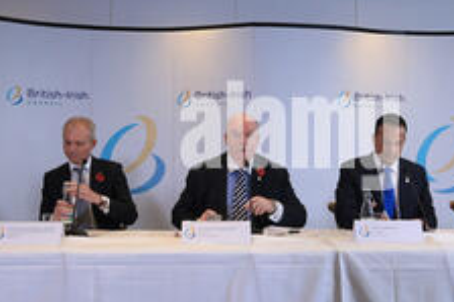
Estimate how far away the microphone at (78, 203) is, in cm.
187.8
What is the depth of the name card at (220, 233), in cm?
164.8
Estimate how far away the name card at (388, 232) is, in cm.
169.3
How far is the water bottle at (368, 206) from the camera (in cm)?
191.6
